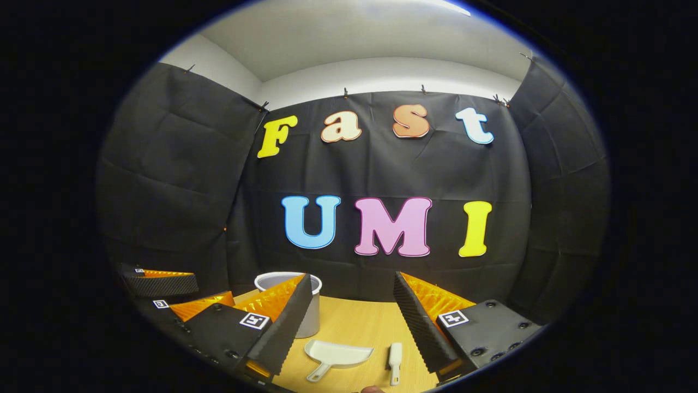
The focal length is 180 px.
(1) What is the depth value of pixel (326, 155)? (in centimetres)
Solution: About 103.2 cm
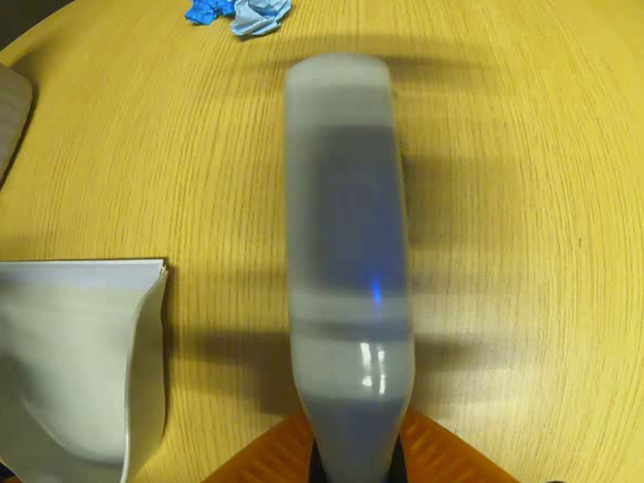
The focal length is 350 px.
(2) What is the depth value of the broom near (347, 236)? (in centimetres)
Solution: About 8.8 cm
